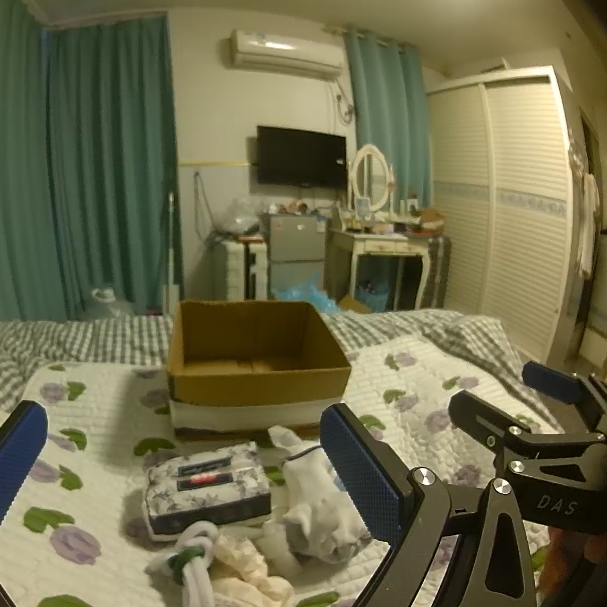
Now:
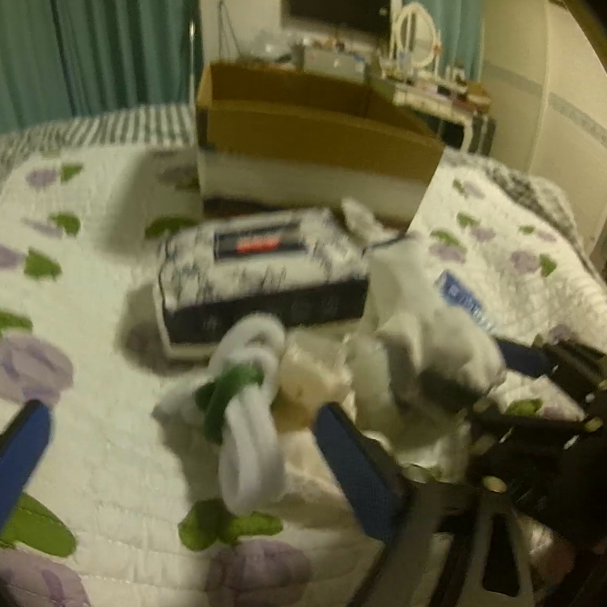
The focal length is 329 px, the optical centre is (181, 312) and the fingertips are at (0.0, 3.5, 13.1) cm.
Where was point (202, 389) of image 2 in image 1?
[171, 558]
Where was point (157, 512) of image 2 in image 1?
out of view
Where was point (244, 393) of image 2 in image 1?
[193, 561]
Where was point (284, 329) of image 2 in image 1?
[217, 527]
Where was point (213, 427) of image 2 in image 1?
[178, 577]
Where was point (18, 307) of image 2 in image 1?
[63, 509]
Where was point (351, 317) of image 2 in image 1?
[263, 514]
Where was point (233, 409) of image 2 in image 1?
[187, 569]
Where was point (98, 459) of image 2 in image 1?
[117, 590]
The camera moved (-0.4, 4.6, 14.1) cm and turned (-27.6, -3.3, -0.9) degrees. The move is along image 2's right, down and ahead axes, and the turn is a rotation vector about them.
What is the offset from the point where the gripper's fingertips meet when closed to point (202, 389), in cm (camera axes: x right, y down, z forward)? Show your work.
Match in image 1: (171, 558)
Lens distortion: too large to triangulate
Estimated depth: about 14.3 cm
Right of the camera = (x - centre x) * depth / focal length = (202 - 181) * 14.3 / 329 = 0.9 cm
Down from the camera = (y - centre y) * depth / focal length = (389 - 312) * 14.3 / 329 = 3.3 cm
Offset = (right, down, depth) - fingertips = (0.9, 3.3, 14.3) - (0.0, 3.5, 13.1) = (0.9, -0.2, 1.2) cm
Between the fingers? maybe
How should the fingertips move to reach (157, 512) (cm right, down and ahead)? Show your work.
Match in image 1: out of view, so can't triangulate
Estimated depth: about 11.8 cm
Right of the camera: about -1.0 cm
Down from the camera: about 8.3 cm
Offset = (right, down, depth) - fingertips = (-1.0, 8.3, 11.8) - (0.0, 3.5, 13.1) = (-1.0, 4.8, -1.3) cm
Between the fingers? no
